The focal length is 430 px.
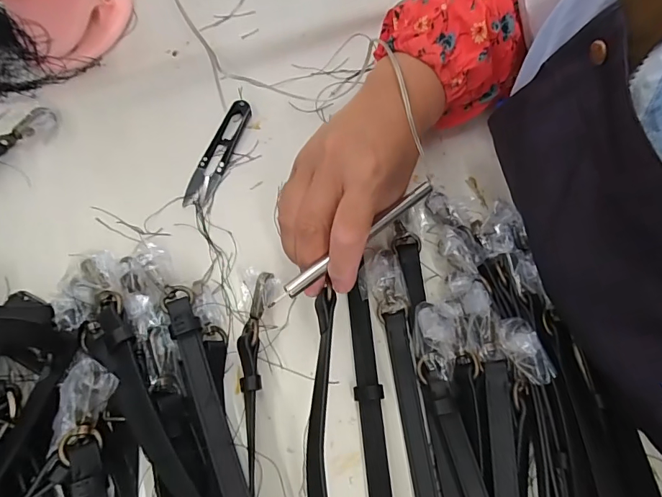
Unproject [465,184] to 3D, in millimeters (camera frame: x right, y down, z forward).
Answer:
(114, -54, 360)

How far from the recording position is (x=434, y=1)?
310mm

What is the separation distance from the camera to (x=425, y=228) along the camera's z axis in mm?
348

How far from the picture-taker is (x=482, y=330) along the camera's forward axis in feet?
0.974

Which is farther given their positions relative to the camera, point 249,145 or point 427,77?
point 249,145

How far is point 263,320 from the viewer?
329 mm

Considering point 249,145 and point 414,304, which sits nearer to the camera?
point 414,304

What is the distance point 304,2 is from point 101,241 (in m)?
0.286

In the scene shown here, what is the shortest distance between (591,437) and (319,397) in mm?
185

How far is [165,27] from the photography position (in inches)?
15.82

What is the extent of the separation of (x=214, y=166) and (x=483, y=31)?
23.1 centimetres

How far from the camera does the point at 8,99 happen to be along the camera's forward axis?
37.3cm

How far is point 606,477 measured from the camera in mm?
273

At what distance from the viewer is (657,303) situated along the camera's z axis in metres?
0.199

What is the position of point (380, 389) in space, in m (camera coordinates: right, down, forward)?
(0.035, 0.099, 0.302)

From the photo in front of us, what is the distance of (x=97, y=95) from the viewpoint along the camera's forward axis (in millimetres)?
384

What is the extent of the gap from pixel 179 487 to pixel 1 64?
378mm

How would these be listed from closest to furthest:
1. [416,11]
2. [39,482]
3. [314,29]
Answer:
[39,482]
[416,11]
[314,29]

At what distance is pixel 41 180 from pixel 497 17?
1.254ft

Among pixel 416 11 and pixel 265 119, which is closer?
pixel 416 11

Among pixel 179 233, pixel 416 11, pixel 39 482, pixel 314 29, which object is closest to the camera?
pixel 39 482

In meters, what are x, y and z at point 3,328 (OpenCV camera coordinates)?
(-0.179, 0.044, 0.245)

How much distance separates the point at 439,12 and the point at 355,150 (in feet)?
0.449
